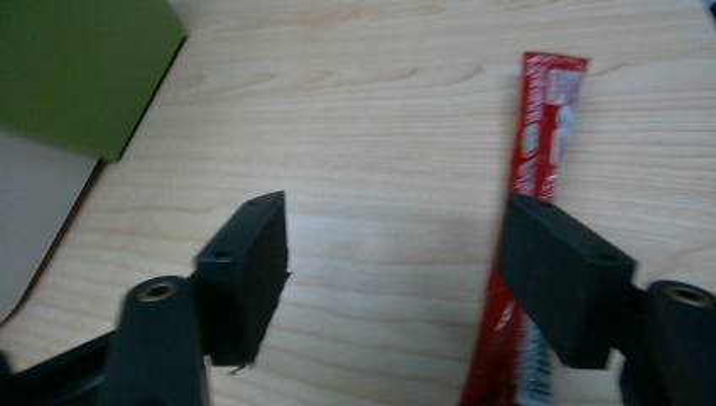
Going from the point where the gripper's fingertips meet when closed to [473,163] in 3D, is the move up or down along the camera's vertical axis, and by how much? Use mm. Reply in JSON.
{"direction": "up", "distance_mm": 24}

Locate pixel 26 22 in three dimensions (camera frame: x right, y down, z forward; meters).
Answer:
(-0.142, -0.077, 0.157)

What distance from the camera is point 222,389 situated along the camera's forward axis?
0.128 m

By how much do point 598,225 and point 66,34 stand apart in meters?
0.248

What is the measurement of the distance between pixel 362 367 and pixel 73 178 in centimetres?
17.0

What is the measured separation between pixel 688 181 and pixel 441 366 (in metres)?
0.116

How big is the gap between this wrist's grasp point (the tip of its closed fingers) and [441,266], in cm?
3.8

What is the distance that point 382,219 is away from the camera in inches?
6.02

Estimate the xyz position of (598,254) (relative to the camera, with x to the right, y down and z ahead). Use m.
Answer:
(0.045, 0.010, 0.067)

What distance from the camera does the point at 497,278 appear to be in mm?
128

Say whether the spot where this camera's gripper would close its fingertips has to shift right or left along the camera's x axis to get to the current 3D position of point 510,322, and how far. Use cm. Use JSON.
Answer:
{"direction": "right", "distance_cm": 3.8}

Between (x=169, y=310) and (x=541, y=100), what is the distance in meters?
0.155

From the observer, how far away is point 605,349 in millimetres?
70

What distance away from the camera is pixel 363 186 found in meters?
0.163

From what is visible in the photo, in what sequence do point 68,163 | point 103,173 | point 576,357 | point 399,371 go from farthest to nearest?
point 103,173 → point 68,163 → point 399,371 → point 576,357

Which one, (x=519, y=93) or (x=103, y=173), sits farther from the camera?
(x=103, y=173)

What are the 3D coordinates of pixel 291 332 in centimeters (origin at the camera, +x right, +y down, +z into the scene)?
(-2.4, 4.7, 13.4)

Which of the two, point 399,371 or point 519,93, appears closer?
point 399,371

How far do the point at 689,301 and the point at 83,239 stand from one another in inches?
8.74

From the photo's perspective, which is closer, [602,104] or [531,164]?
[531,164]

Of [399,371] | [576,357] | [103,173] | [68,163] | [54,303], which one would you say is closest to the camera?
[576,357]

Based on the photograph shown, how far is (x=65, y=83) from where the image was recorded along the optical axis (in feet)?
0.567

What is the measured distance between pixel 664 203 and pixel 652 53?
0.087 metres

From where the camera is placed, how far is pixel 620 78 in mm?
170

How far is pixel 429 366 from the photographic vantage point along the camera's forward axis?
12.0 cm

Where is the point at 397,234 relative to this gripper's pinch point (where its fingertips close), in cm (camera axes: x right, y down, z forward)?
(0.7, 0.6, 3.5)

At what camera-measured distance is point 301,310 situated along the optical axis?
5.44 inches
